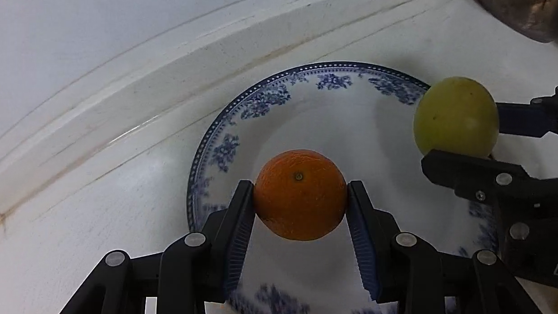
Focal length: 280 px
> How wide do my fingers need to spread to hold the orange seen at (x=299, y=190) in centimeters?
3.6
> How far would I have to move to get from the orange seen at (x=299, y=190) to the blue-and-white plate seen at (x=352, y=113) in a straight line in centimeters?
12.8
